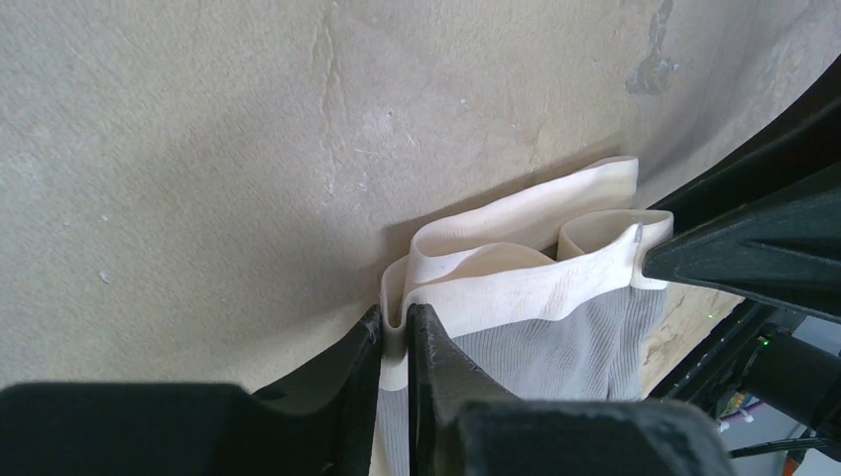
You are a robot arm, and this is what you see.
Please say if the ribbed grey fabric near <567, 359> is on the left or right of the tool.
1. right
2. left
1. right
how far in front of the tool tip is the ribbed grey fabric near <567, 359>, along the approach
2.8 centimeters.
